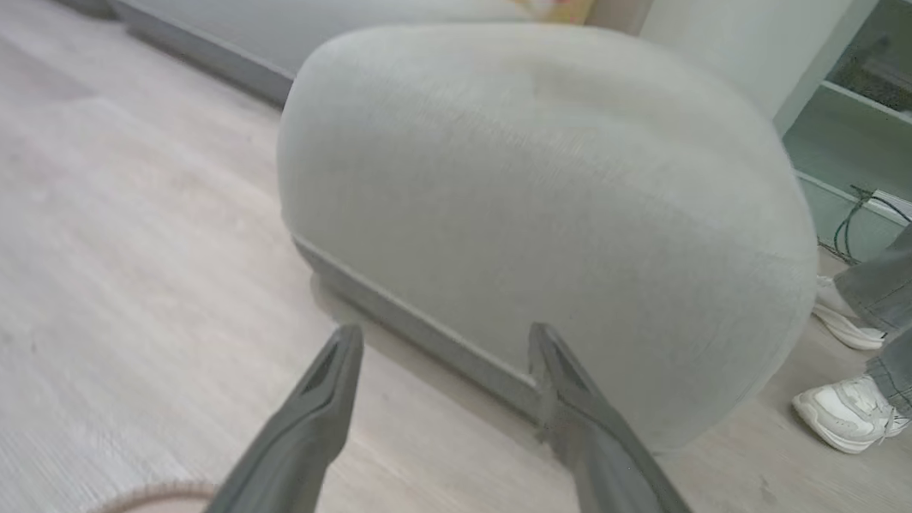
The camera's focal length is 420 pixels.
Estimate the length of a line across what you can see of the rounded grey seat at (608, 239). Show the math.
True size ≈ 56.3 cm
Endpoints: (295, 78), (798, 337)
Size in pixels = √((798 − 295)² + (337 − 78)²) = 566 px
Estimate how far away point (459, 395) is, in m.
0.58
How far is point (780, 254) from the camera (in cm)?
32.1
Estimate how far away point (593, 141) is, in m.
0.37
